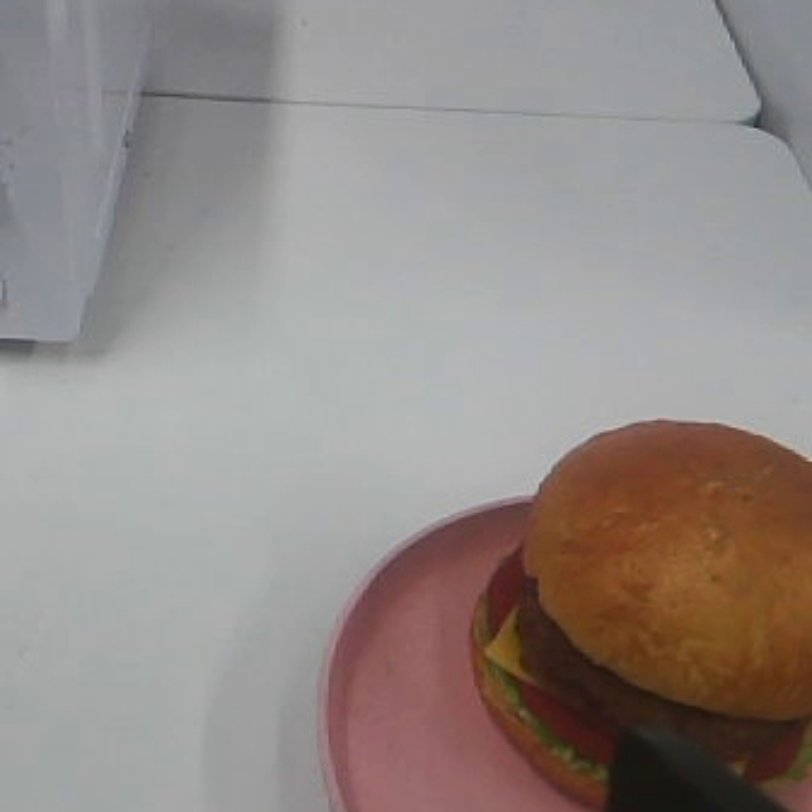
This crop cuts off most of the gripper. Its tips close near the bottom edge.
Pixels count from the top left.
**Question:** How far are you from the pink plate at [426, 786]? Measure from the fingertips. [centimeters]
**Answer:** About 27.1 cm straight-line.

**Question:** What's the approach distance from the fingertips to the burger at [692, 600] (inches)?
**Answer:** Still 7.5 in.

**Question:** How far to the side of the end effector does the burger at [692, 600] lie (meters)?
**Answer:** From here, 0.127 m right.

